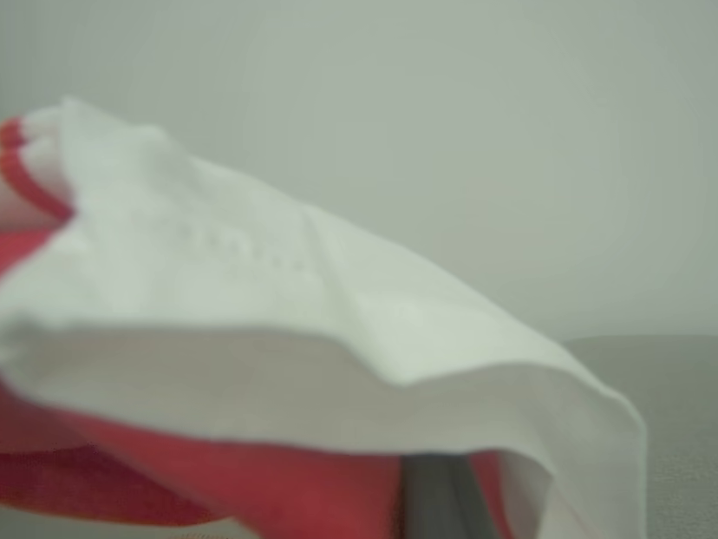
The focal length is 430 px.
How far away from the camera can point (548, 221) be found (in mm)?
571

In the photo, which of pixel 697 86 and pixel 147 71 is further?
pixel 147 71

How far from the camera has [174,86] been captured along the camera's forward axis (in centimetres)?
63.9

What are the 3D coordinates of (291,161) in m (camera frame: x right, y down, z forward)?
(-0.101, -0.161, 0.645)

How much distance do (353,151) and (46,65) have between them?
0.523 m

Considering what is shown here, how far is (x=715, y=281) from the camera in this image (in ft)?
1.769

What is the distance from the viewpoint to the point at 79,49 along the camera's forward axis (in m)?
0.653

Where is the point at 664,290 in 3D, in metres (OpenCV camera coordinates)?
(0.418, 0.029, 0.566)

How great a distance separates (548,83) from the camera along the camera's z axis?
491mm

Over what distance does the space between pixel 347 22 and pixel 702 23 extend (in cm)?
38.6

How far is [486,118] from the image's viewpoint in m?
0.532

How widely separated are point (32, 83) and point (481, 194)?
748 millimetres

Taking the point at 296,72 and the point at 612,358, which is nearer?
the point at 612,358

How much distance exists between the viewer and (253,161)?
2.166 ft

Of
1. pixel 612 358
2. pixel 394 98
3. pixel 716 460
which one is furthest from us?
pixel 394 98

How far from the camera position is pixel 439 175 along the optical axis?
58.7 cm

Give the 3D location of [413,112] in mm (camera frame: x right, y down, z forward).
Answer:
(70, -205, 555)

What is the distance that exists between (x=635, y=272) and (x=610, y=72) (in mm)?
266

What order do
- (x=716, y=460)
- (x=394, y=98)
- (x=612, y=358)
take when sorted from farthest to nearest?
(x=394, y=98) > (x=612, y=358) > (x=716, y=460)

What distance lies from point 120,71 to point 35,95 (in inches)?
7.44

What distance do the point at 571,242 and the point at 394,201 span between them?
253 millimetres

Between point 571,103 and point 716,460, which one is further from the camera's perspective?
point 571,103

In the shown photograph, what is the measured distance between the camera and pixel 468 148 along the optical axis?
1.827 ft
